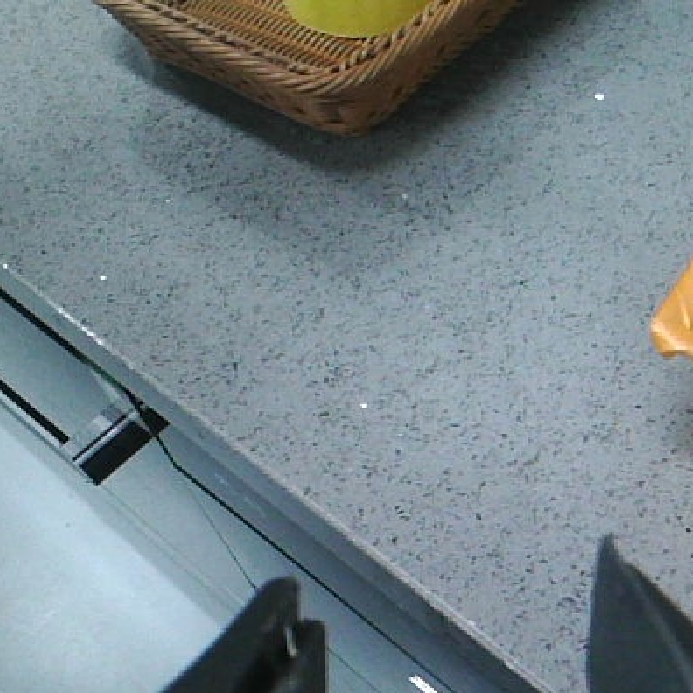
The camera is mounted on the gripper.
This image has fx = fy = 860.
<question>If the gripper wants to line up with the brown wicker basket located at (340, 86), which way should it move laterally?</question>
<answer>left</answer>
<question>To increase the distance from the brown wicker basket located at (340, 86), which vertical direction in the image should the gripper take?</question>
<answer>down</answer>
